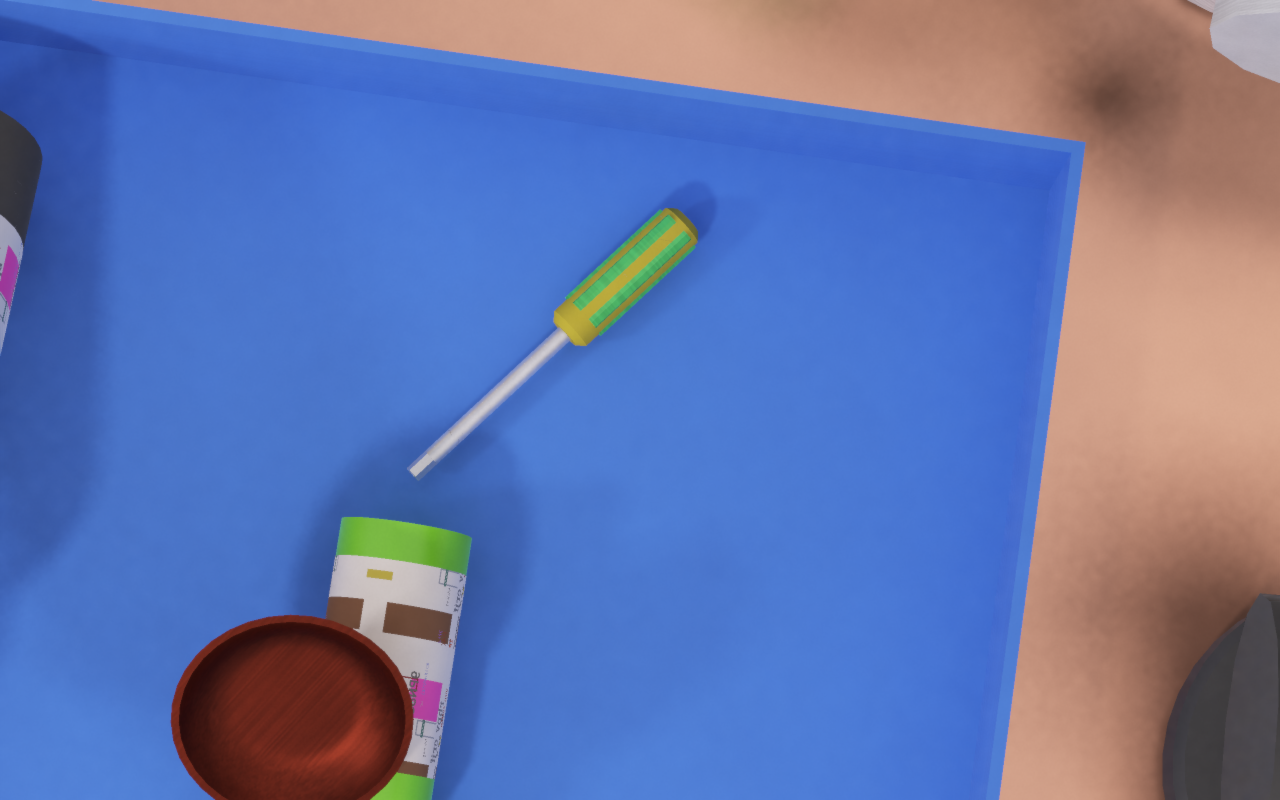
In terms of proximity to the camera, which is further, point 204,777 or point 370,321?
point 370,321

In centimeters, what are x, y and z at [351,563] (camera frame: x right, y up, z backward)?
(-11.1, -6.3, -129.0)

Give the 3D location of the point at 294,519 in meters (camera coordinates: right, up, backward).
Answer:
(-0.138, -0.048, -1.338)

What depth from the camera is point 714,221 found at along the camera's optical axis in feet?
4.44

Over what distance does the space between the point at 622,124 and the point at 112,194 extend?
0.684 feet

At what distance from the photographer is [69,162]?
1.36 metres

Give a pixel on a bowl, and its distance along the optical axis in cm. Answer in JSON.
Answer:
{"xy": [292, 713], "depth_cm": 126.4}

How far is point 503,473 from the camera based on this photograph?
1.34 meters

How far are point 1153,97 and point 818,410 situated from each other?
0.19m

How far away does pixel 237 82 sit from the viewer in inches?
53.66

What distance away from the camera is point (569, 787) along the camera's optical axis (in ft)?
4.34

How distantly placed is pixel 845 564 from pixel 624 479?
94 mm

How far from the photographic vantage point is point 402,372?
1346mm

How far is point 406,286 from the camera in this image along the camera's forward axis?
1351 mm

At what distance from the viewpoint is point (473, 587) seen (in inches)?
52.50

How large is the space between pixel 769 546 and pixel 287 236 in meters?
0.23

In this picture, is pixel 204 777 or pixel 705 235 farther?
pixel 705 235
